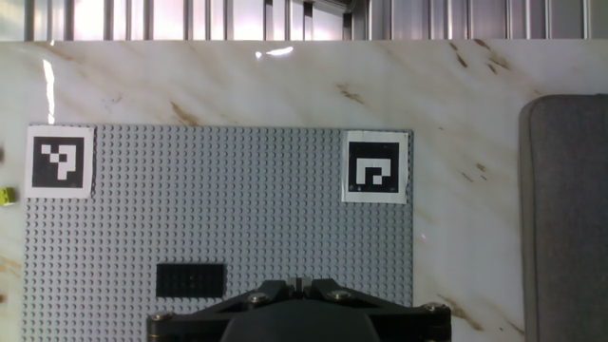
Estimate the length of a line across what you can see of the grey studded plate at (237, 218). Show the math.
Real size ≈ 38.1 cm
Opposite edges: (25, 233), (411, 233)
Size in pixels = 411 - 25 = 386 px
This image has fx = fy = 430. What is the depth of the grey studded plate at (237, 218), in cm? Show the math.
Distance = focal length × real size / size in pixels = 430 × 38.1 / 386 = 42.4 cm
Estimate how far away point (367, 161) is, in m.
0.425
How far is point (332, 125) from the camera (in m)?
0.428
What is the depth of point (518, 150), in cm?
42.7
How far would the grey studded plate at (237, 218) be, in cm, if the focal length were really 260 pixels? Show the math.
Distance = focal length × real size / size in pixels = 260 × 38.1 / 386 = 25.7 cm
